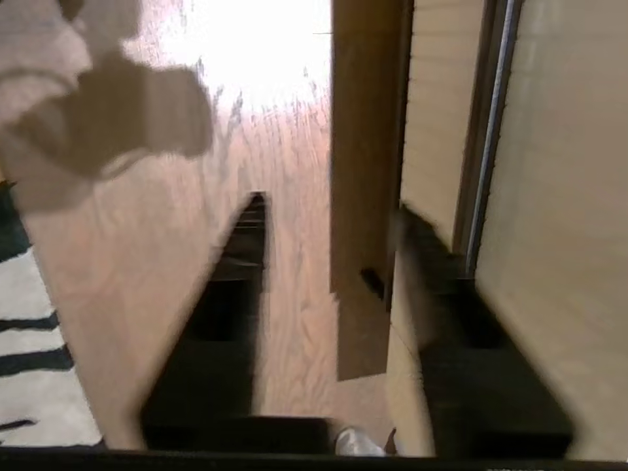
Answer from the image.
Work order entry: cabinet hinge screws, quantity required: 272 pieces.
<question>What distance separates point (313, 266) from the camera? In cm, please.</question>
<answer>62.9 cm</answer>
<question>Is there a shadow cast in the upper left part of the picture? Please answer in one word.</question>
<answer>Yes</answer>
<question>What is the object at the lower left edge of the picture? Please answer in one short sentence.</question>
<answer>It appears to be a white rug or piece of fabric with black stripes.</answer>
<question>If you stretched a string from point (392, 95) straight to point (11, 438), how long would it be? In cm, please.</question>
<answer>73.0 cm</answer>
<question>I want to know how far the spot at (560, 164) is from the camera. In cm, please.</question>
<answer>24.6 cm</answer>
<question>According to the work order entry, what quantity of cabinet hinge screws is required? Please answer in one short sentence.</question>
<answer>The work order requires 272 pieces.</answer>
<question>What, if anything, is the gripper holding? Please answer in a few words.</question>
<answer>Nothing that can be seen.</answer>
